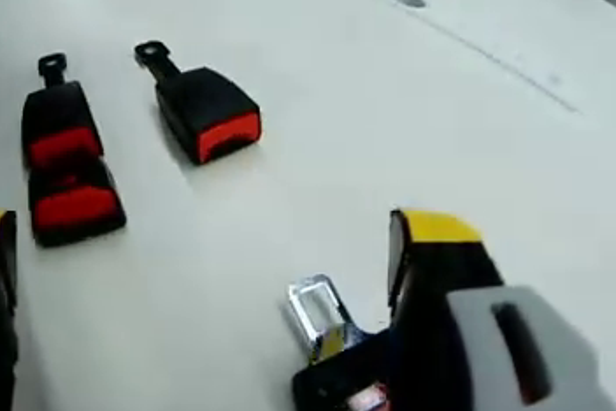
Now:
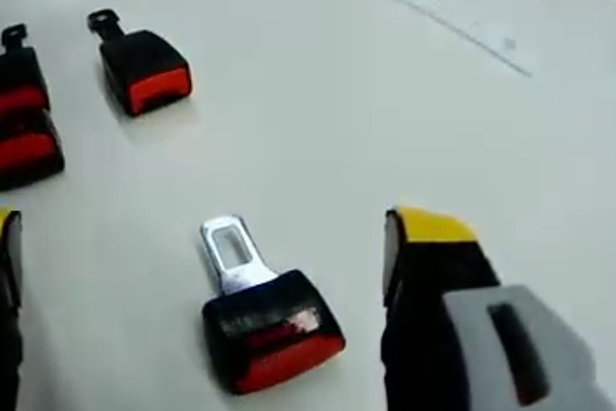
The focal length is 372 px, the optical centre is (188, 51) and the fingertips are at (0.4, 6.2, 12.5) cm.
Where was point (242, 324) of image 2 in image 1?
[337, 386]
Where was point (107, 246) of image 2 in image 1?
[180, 310]
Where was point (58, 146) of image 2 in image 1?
[119, 200]
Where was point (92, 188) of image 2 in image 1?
[157, 245]
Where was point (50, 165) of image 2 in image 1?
[109, 223]
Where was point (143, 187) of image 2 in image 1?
[215, 244]
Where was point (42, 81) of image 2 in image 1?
[92, 122]
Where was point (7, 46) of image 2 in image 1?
[46, 79]
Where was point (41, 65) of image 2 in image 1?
[89, 104]
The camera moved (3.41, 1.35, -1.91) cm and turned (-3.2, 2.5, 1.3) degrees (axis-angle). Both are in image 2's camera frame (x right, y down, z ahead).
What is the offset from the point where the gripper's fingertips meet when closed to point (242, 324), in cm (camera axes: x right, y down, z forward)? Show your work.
Same point in image 1: (337, 386)
Lens distortion: too large to triangulate
Depth ~ 10.9 cm
Right of the camera ~ 2.0 cm
Down from the camera ~ 10.1 cm
Offset = (right, down, depth) - fingertips = (2.0, 10.1, 10.9) - (0.4, 6.2, 12.5) = (1.6, 3.9, -1.6) cm
Between the fingers? no
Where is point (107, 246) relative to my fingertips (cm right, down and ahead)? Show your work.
Same point in image 1: (180, 310)
Lens distortion: too large to triangulate
Depth ~ 17.0 cm
Right of the camera ~ -4.2 cm
Down from the camera ~ 10.1 cm
Offset = (right, down, depth) - fingertips = (-4.2, 10.1, 17.0) - (0.4, 6.2, 12.5) = (-4.6, 3.9, 4.5) cm
Between the fingers? no
